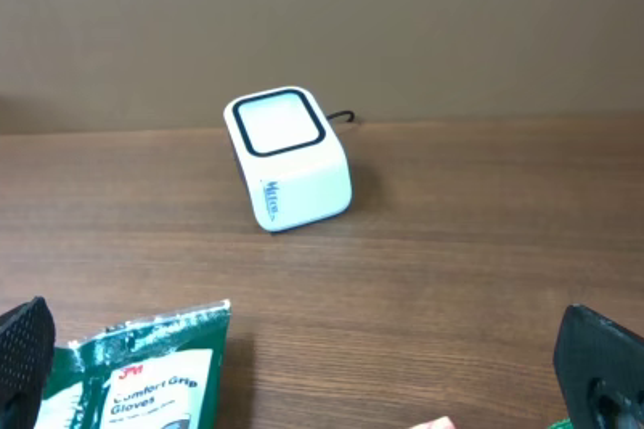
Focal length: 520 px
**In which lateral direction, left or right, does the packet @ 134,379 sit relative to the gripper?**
Looks like left.

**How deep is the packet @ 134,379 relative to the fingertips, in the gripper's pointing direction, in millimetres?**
138 mm from the fingertips.

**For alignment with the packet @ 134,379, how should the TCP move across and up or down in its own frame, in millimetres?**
It's 98 mm to the left and 175 mm down.

